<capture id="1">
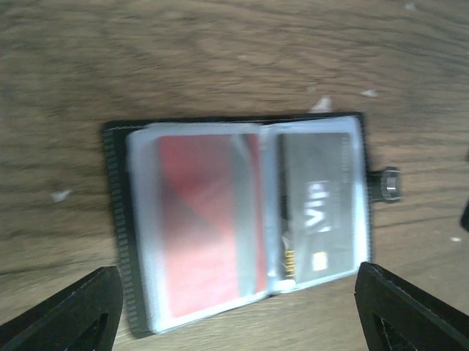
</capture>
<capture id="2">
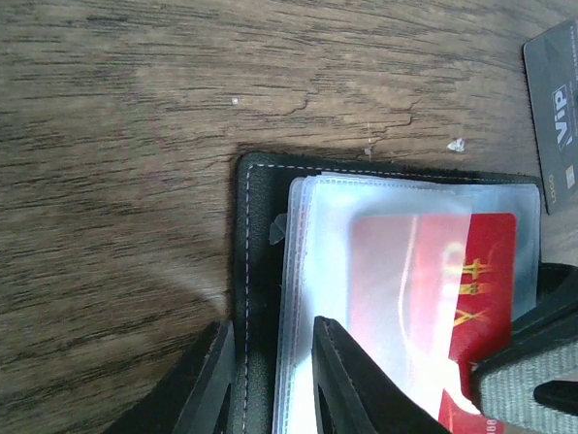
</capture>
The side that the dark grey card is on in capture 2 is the right.
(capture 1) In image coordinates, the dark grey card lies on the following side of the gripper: right.
